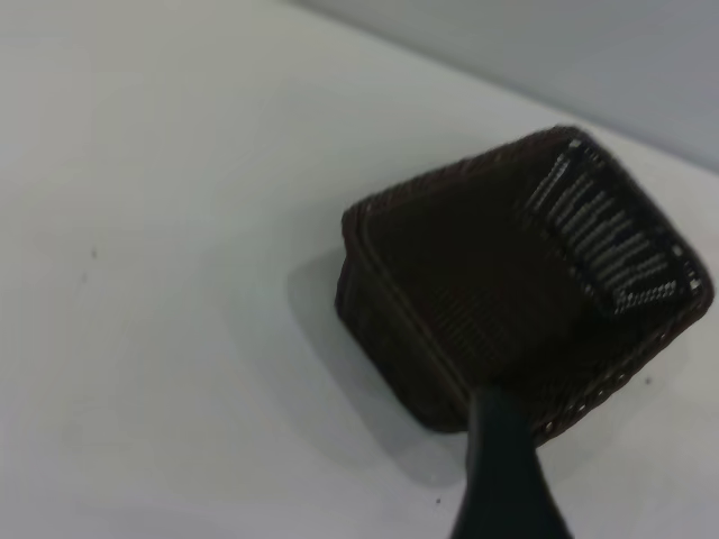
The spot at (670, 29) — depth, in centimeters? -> Around 67.2 cm
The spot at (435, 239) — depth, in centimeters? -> Around 57.5 cm
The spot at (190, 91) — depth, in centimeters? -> Around 59.1 cm
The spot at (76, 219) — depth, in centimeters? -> Around 49.0 cm
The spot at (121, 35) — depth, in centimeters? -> Around 59.4 cm
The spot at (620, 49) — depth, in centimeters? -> Around 69.9 cm
